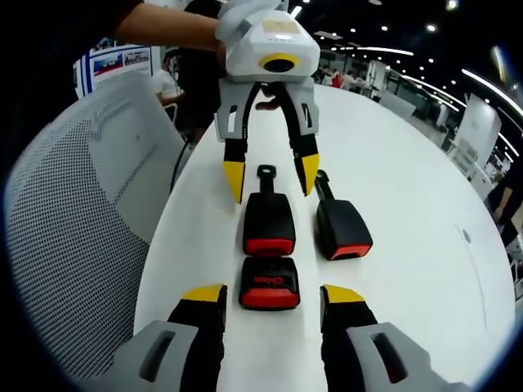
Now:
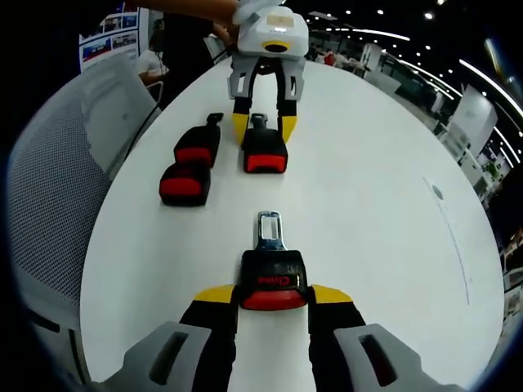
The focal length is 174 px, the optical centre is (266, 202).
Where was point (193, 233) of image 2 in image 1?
[283, 337]
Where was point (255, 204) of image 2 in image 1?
hidden
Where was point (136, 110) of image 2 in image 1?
[161, 150]
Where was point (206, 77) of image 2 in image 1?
hidden
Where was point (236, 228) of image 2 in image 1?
hidden
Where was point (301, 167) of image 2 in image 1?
hidden
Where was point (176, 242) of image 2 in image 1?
[265, 349]
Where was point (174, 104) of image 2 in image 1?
[205, 143]
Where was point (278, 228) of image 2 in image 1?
hidden
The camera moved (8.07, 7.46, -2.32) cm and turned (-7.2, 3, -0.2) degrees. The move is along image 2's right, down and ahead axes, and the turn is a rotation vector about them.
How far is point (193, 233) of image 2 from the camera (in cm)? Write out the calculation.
In image 1: (283, 337)
Lens distortion: too large to triangulate
Depth by eye ≈ 15.9 cm
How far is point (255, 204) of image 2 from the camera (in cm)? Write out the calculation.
In image 1: hidden, so can't triangulate
Depth by eye ≈ 18.6 cm
